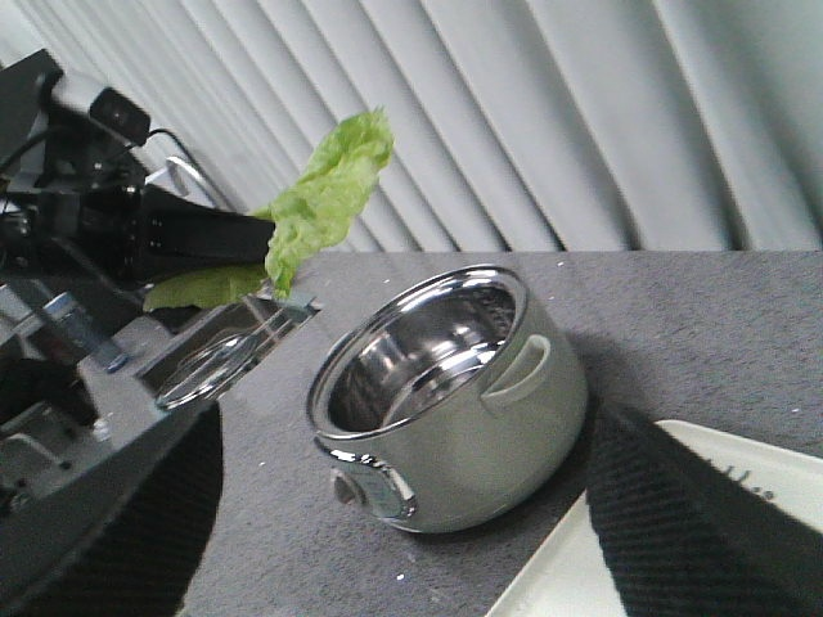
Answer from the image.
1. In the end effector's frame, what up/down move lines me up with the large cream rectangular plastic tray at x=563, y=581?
288 millimetres down.
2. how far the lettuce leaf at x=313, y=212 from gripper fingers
Roughly 267 millimetres.
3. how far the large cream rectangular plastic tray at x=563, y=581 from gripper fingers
Roughly 397 millimetres.
